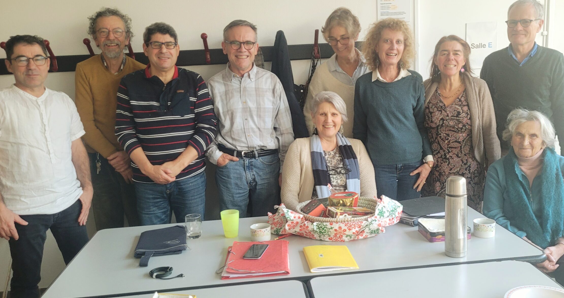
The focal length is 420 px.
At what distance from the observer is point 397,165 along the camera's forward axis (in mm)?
2411

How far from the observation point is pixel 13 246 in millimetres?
2064

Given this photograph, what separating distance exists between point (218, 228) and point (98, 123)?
4.00 ft

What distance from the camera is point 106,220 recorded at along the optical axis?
2764 millimetres

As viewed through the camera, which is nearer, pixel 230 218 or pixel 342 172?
pixel 230 218

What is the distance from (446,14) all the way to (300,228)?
2.09 m

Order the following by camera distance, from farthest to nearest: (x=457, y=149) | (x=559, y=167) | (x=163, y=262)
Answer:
(x=457, y=149), (x=559, y=167), (x=163, y=262)

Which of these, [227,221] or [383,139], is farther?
[383,139]

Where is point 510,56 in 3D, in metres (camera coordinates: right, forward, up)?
(1.36, 2.48, 0.55)

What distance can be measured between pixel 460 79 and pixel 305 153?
1.03 m

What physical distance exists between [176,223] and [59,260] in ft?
5.43

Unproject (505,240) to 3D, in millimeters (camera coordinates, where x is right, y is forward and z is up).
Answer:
(839, 1561, -345)

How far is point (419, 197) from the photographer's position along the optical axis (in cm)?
255

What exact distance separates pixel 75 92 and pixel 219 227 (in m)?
1.49

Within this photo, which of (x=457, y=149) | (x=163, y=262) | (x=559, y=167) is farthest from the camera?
(x=457, y=149)

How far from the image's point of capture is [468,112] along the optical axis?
2.36m

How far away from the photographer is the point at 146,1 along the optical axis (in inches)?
108

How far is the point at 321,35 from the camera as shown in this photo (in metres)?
2.86

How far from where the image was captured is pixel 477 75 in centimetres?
308

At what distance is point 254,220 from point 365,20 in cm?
171

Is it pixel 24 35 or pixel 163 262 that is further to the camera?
pixel 24 35

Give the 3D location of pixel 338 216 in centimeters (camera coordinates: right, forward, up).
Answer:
(22, 163, -26)

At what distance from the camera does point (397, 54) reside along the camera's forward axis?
2.39m
